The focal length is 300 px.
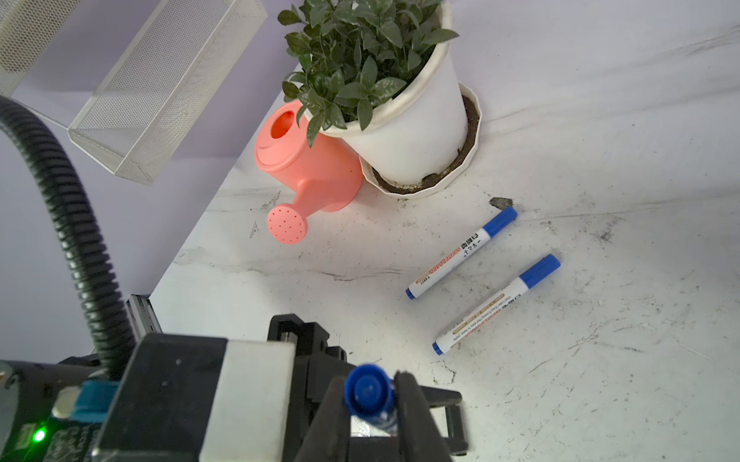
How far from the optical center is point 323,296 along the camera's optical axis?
395 mm

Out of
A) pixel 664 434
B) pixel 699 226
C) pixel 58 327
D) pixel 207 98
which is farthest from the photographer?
pixel 58 327

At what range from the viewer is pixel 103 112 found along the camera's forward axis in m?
0.46

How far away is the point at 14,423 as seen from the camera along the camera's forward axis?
0.369ft

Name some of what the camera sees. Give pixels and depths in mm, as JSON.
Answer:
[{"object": "blue cap", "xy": [368, 393], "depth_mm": 79}]

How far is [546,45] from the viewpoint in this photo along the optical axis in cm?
35.2

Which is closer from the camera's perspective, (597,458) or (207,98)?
(597,458)

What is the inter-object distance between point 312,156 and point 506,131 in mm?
227

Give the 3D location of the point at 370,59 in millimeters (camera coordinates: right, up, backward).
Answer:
(0, 123, -226)

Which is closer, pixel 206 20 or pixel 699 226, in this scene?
pixel 699 226

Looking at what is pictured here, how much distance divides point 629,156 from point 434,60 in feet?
0.66

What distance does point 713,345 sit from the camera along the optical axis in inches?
8.43

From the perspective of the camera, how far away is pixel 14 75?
332 millimetres

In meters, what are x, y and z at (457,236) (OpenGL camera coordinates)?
(0.097, -0.005, -0.331)

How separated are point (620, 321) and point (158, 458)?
0.30 m

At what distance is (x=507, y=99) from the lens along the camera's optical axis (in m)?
0.35

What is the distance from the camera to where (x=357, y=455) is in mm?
139

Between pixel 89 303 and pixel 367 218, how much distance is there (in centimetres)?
31.9
